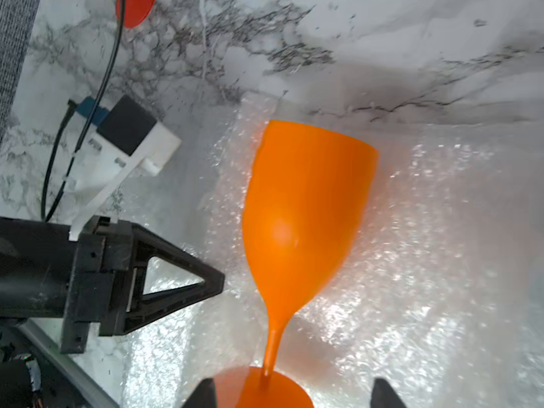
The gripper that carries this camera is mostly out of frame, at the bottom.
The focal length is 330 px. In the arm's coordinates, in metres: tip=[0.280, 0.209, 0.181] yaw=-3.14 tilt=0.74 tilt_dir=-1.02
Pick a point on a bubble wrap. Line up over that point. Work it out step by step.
Bubble wrap: at (427, 316)
Going straight down, the gripper lands at: (396, 319)
Gap right in the image ≈ 0.022 m
Gap up in the image ≈ 0.003 m
Image right, in the arm's axes = (cos(yaw), sin(yaw)) = (cos(-3.14), sin(-3.14)) = (-1.000, -0.002)
Image up, in the arm's axes = (-sin(yaw), cos(yaw)) = (0.002, -1.000)
Move = gap right * image right + gap up * image up = 0.022 * (-1.000, -0.002) + 0.003 * (0.002, -1.000) = (-0.022, -0.003) m
Target = tip + move = (0.280, 0.209) + (-0.022, -0.003) = (0.258, 0.206) m
Length of the move = sqrt((-0.022)^2 + (-0.003)^2) = 0.022 m
Lined up already (within 0.02 m)? 0.022 >= 0.02, so no
